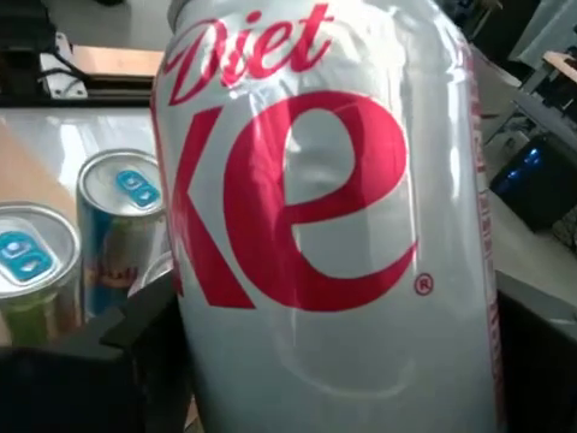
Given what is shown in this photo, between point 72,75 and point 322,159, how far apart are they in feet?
2.361

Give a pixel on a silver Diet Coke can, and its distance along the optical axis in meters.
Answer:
[325, 229], 0.062 meters

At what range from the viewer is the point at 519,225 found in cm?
259.3

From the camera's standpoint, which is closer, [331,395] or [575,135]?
[331,395]

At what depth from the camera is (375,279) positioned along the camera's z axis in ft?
0.202

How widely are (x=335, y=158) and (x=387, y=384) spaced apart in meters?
0.038

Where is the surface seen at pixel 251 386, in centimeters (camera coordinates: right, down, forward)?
(-0.6, 2.9, 6.6)

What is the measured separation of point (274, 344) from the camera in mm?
64

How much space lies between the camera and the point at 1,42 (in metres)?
0.519

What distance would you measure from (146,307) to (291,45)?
54 mm

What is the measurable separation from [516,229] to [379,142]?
9.528 feet

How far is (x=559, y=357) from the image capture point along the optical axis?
7.1 centimetres

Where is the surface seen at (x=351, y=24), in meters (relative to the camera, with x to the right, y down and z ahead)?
(0.010, -0.030, 0.061)

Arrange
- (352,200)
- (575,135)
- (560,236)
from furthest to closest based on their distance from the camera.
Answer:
(560,236), (575,135), (352,200)

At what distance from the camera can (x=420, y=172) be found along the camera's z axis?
6.2 cm

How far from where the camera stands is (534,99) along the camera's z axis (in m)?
2.627

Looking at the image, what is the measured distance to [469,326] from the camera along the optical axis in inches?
2.58

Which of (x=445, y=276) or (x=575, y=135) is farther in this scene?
(x=575, y=135)
